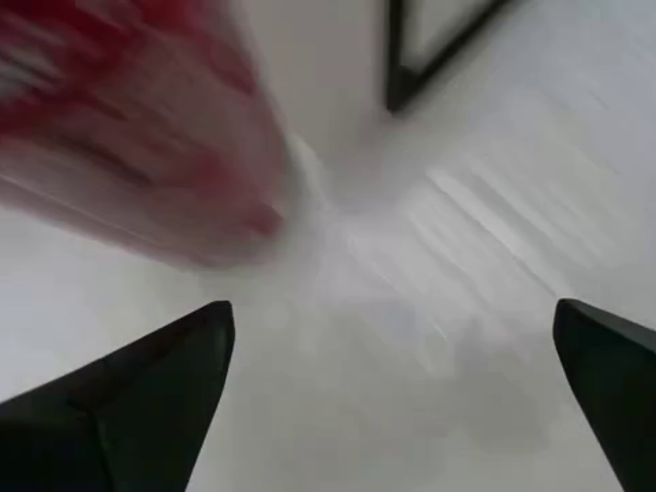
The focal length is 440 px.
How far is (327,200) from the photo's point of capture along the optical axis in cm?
16.2

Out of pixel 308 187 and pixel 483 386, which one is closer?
pixel 483 386

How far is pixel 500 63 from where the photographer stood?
165mm

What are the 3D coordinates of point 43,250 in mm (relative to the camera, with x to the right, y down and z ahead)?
(-104, 2, 169)

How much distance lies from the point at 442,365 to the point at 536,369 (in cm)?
3.1

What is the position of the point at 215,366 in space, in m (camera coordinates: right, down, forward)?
(-0.023, 0.025, 0.092)

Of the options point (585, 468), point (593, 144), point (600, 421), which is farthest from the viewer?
point (593, 144)

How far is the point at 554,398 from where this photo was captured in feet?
0.458

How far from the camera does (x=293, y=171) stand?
165 millimetres

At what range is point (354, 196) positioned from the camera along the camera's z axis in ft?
0.528

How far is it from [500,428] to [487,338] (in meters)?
0.029

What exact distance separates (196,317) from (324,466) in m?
0.082

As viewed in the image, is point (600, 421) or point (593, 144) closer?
point (600, 421)

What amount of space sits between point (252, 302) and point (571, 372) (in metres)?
0.102

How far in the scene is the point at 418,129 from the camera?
0.536 ft

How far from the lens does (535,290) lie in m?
0.147

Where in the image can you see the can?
[101,152]

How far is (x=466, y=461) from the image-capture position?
13.9 cm
